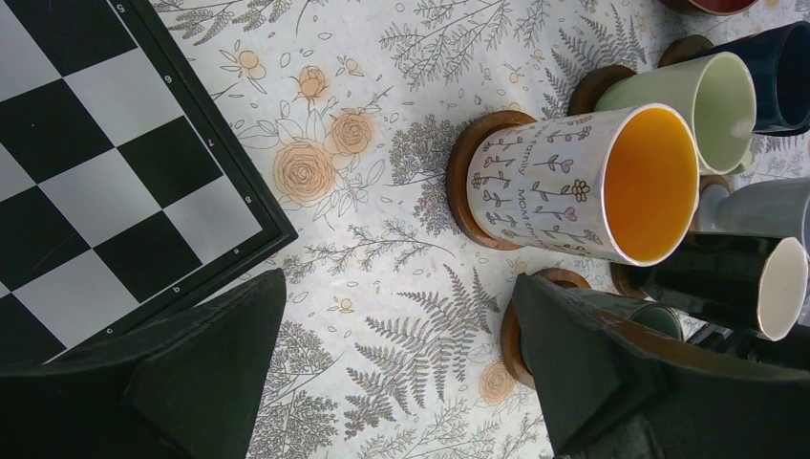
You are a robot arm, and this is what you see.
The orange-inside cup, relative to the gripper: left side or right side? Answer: right
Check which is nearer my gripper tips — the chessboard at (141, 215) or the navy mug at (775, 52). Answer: the chessboard
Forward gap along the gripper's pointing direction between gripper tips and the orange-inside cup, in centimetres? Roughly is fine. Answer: around 11 cm
